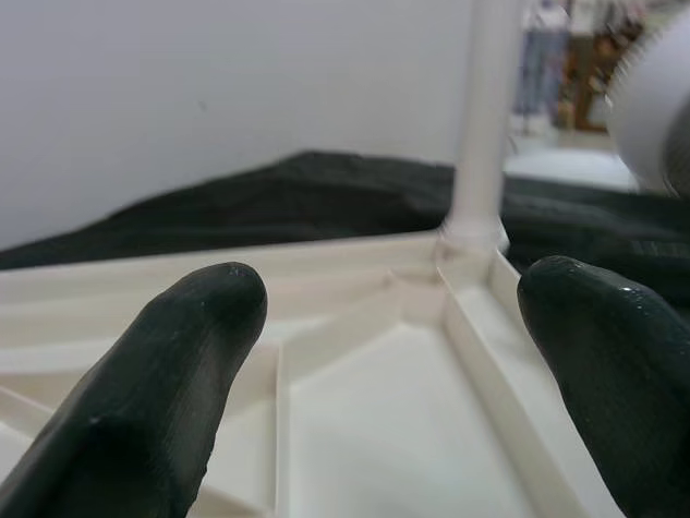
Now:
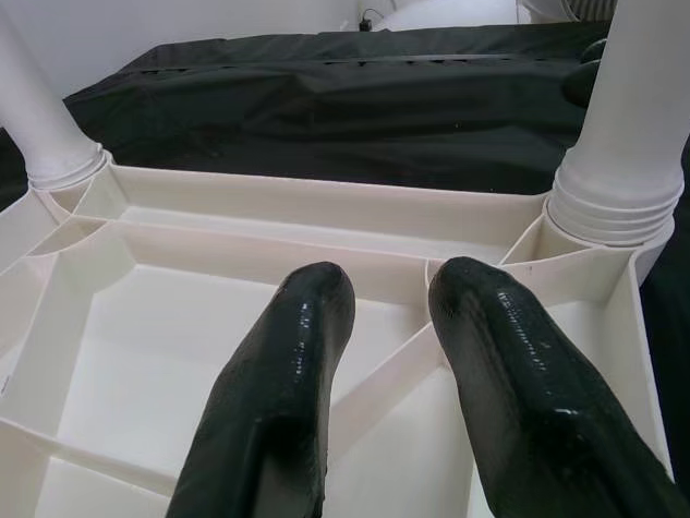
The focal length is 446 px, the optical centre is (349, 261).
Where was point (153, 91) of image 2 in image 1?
[292, 183]
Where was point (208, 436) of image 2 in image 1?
on the gripper
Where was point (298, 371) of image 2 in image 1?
on the gripper
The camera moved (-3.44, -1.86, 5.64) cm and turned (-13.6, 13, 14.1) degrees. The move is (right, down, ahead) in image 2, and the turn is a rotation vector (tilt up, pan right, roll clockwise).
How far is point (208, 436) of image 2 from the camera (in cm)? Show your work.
Match in image 1: it moves with the camera, so can't triangulate
Depth by eye ≈ 5.9 cm
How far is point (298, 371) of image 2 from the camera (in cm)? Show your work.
Match in image 1: it moves with the camera, so can't triangulate
Depth by eye ≈ 6.1 cm
